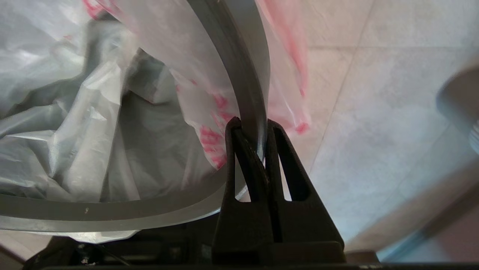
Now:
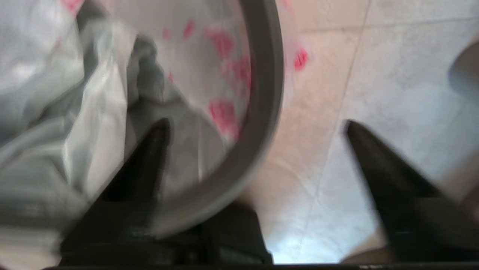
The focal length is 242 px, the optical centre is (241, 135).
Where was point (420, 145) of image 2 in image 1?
[404, 160]
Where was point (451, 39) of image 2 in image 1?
[441, 65]
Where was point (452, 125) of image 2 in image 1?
[436, 145]
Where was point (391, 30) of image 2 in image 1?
[384, 52]
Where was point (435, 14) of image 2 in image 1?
[427, 42]
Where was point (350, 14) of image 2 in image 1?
[346, 34]
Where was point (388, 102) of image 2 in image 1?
[377, 119]
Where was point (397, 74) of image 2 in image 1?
[388, 93]
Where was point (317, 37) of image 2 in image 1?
[312, 53]
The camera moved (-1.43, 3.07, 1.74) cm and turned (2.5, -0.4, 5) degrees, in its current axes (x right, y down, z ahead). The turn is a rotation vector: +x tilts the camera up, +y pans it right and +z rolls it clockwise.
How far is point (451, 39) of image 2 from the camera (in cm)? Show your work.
In image 1: (441, 65)
Lens distortion: small
Corrected for the turn = (441, 65) rotated by (-2.5, 0.4, -5) degrees = (435, 59)
Disparity in y = 59 - 39 = 20 px
Pixels from centre = 59 - 135 = -76 px
Depth = (focal length * move down - pixels from centre * move ahead) / disparity = (242 * 3.07 - (-76) * 1.74) / 20 = (742.94 - (-132.24)) / 20 = 875.18 / 20 = 43.8 cm
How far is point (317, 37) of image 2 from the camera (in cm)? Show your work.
In image 1: (312, 53)
Lens distortion: small
Corrected for the turn = (312, 53) rotated by (-2.5, 0.4, -5) degrees = (306, 59)
Disparity in y = 59 - 37 = 22 px
Pixels from centre = 59 - 135 = -76 px
Depth = (focal length * move down - pixels from centre * move ahead) / disparity = (242 * 3.07 - (-76) * 1.74) / 22 = (742.94 - (-132.24)) / 22 = 875.18 / 22 = 39.8 cm
